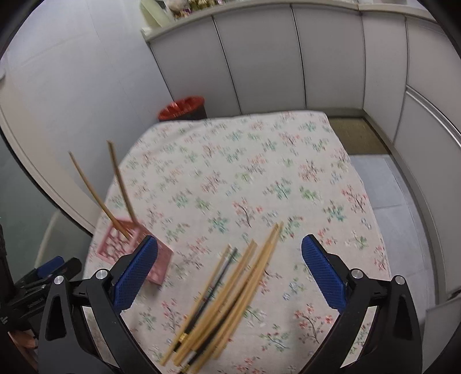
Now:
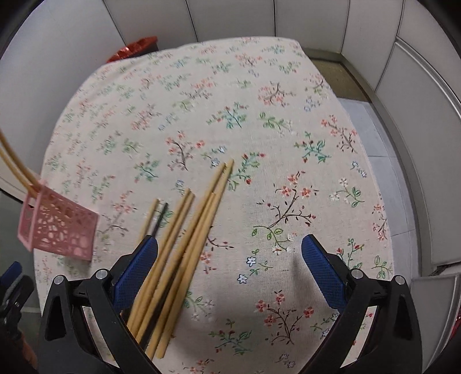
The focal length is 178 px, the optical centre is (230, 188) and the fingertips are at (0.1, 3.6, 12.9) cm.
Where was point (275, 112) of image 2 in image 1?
[310, 186]
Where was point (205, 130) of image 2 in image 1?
[262, 199]
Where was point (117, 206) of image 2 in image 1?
[192, 247]
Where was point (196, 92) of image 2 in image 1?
[253, 166]
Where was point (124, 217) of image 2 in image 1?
[200, 256]
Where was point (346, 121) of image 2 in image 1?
[360, 188]
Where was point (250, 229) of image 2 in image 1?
[293, 265]
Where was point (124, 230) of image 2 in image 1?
[199, 265]
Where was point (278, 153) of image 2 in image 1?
[311, 217]
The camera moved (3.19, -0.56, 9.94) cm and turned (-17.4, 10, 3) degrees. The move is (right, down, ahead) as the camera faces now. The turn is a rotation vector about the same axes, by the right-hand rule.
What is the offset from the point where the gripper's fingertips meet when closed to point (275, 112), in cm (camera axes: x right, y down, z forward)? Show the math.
In image 1: (310, 186)
Lens distortion: too large to triangulate
Depth by eye: about 21.1 cm
Right of the camera: about 5.8 cm
Down from the camera: about -9.8 cm
Offset = (right, down, depth) - fingertips = (5.8, -9.8, 21.1) - (0.1, 3.6, 12.9) = (5.7, -13.4, 8.2) cm
Between the fingers? no
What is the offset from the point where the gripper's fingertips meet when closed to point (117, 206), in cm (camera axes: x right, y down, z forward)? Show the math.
In image 1: (192, 247)
Lens distortion: too large to triangulate
Depth by eye: about 19.3 cm
Right of the camera: about -14.5 cm
Down from the camera: about 2.3 cm
Offset = (right, down, depth) - fingertips = (-14.5, 2.3, 19.3) - (0.1, 3.6, 12.9) = (-14.6, -1.3, 6.4) cm
Between the fingers? no
